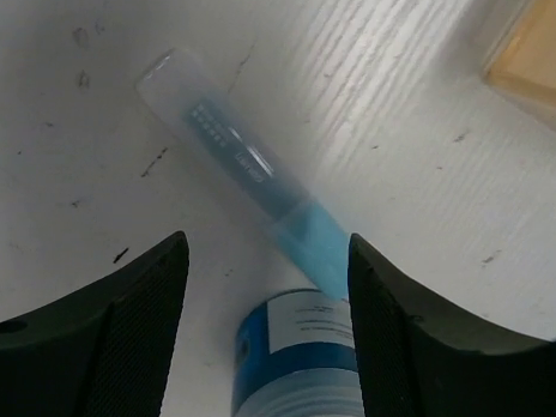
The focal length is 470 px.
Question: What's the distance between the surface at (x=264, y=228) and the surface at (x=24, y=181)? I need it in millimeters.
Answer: 98

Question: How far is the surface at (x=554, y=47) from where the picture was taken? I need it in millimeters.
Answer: 178

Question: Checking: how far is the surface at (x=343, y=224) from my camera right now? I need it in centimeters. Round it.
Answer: 20

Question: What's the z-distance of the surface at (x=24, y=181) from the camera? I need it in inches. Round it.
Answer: 7

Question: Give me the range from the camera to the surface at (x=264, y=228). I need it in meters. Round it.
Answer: 0.20

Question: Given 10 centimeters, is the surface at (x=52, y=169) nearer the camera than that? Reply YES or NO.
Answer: NO.

